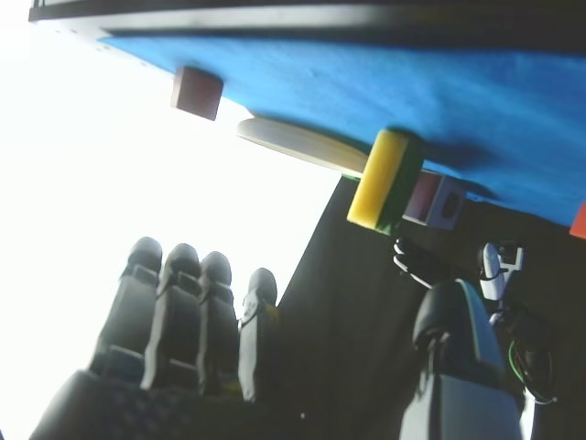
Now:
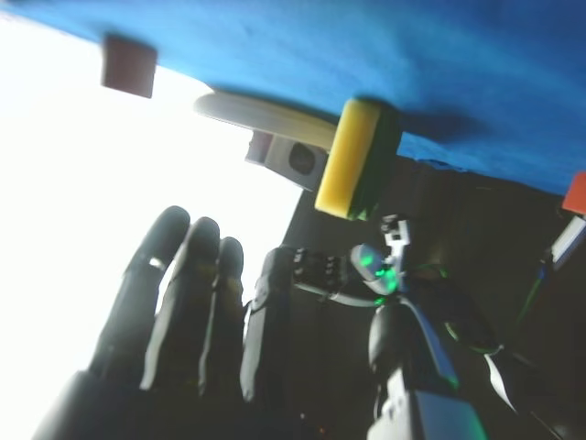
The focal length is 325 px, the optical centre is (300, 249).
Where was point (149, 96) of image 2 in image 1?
[213, 119]
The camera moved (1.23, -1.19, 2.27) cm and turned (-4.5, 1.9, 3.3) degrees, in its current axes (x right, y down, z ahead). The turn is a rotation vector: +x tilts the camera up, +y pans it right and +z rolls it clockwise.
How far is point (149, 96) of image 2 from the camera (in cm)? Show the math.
Same point in image 1: (213, 119)
Lens distortion: too large to triangulate
Depth: about 15.6 cm
